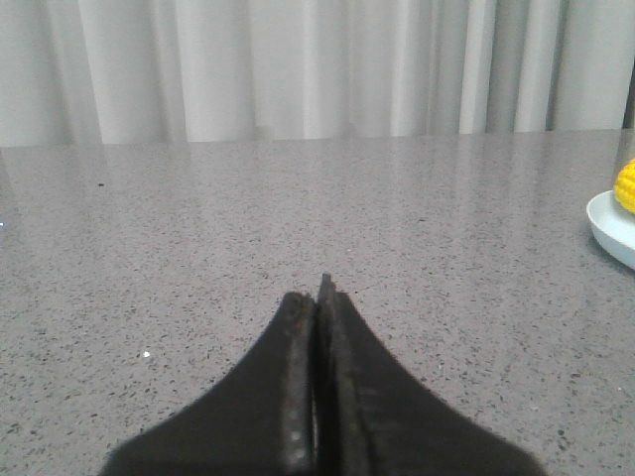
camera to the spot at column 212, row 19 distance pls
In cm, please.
About 67.0cm.
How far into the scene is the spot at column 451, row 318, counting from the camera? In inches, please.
About 11.1in.
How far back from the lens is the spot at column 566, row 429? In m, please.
About 0.204m.
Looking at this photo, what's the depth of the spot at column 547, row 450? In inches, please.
About 7.7in.
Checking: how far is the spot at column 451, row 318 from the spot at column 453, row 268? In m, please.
About 0.064m.
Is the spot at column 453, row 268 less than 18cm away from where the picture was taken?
Nope.
